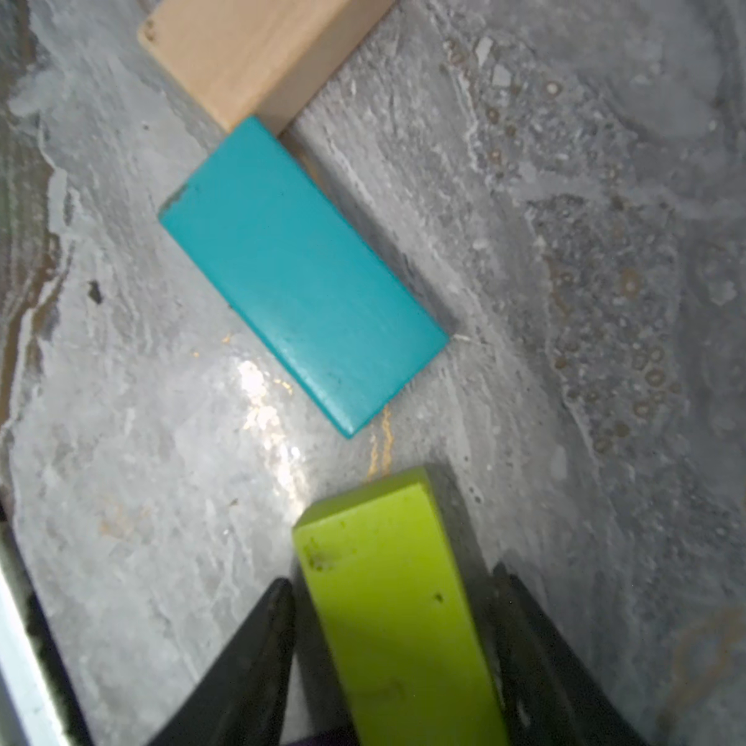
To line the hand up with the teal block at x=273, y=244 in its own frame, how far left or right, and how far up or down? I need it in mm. It's 26 mm to the left and 70 mm up.
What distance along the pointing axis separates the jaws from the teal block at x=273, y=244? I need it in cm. Approximately 2.4 cm.
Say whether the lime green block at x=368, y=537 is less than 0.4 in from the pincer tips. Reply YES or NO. NO
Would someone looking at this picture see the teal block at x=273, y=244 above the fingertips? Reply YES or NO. YES.
